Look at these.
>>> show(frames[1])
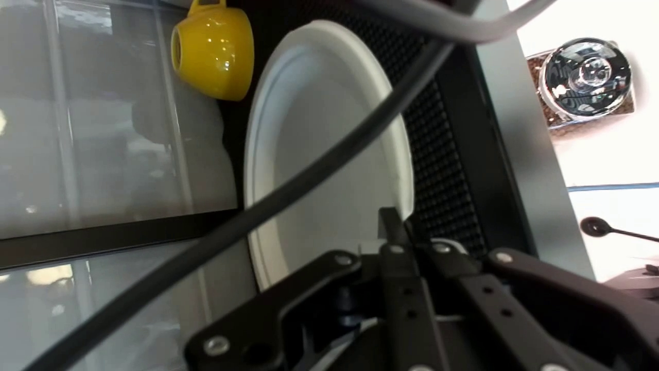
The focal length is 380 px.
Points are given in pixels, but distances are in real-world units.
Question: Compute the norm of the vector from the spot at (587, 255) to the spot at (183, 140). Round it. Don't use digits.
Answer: forty-one centimetres

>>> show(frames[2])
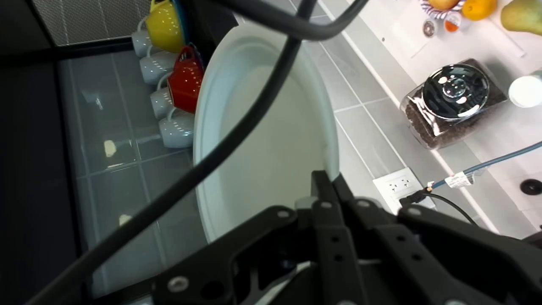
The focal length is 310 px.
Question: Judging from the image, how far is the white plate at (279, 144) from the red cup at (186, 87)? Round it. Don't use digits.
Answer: thirty-three centimetres

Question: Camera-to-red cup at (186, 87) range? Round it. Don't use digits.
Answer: forty-nine centimetres

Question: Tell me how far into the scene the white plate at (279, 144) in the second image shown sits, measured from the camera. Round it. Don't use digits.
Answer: twenty-two centimetres

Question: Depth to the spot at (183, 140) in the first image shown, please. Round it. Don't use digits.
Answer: forty-five centimetres

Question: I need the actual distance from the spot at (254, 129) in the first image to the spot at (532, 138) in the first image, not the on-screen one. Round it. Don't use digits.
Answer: twenty-two centimetres

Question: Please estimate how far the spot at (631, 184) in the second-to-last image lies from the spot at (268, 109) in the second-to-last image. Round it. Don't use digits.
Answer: sixty-six centimetres

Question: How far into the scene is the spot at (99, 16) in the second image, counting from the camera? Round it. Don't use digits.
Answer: ninety-eight centimetres

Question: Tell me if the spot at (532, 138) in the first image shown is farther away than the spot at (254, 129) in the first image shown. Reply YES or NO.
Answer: NO

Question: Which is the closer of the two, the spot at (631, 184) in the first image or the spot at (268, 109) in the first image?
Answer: the spot at (268, 109) in the first image

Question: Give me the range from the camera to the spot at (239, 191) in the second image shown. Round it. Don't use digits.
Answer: twenty-six centimetres

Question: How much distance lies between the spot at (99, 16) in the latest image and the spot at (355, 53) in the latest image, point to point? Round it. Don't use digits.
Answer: eighty-two centimetres

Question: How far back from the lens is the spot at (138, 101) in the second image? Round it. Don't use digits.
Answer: eighty centimetres

